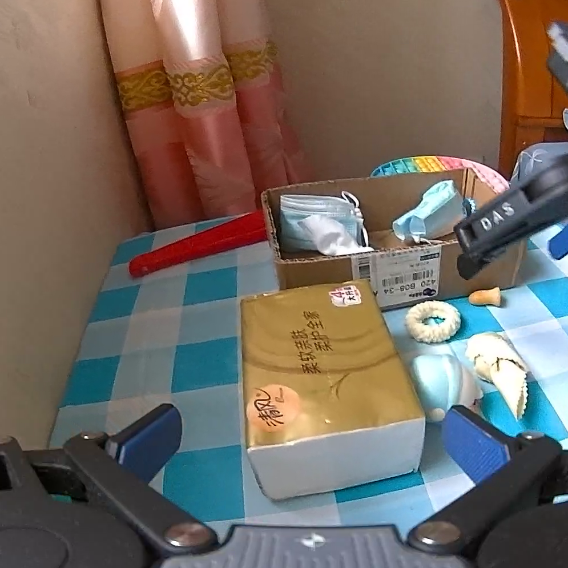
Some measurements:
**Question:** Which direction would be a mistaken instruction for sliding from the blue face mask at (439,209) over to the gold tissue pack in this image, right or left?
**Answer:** Right

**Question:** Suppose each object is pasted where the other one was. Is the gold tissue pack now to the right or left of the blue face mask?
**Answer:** Right

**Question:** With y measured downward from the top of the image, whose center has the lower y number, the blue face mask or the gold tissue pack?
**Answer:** The blue face mask

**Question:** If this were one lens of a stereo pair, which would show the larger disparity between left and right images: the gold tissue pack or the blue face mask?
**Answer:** The gold tissue pack

